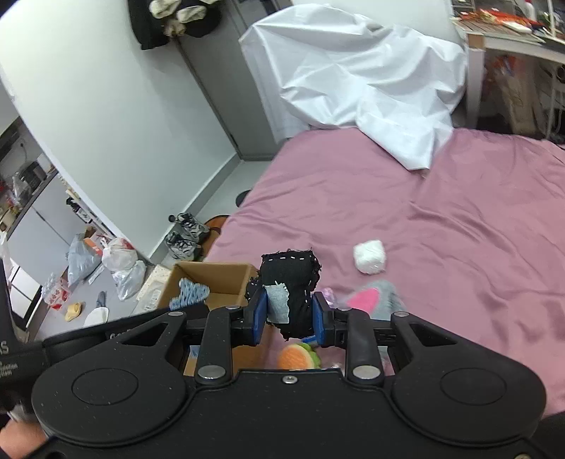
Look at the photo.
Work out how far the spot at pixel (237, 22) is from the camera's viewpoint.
92.3 cm.
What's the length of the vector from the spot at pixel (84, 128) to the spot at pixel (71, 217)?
130.7 cm.
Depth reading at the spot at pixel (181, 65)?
121.2 cm.
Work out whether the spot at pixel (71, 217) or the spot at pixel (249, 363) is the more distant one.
The spot at pixel (71, 217).
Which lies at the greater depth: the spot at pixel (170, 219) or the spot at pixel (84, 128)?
The spot at pixel (170, 219).
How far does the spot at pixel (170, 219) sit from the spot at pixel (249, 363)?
125.2 cm.
